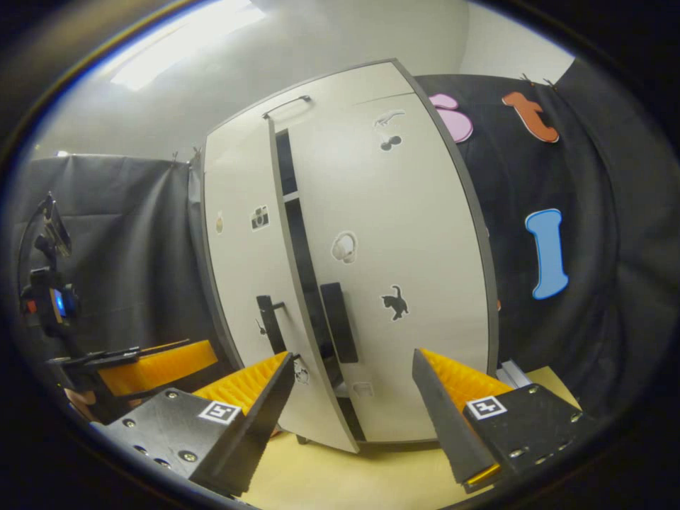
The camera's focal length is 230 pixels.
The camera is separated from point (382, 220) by 33 cm.
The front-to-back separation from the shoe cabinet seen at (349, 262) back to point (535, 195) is 13 cm.
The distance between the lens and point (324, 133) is 37 cm.
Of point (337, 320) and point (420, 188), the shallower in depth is point (420, 188).
